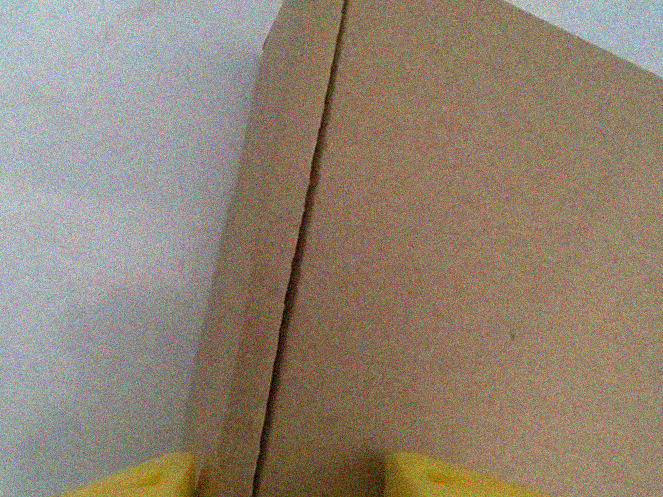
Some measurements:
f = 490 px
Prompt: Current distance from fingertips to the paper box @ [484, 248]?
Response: 0.061m

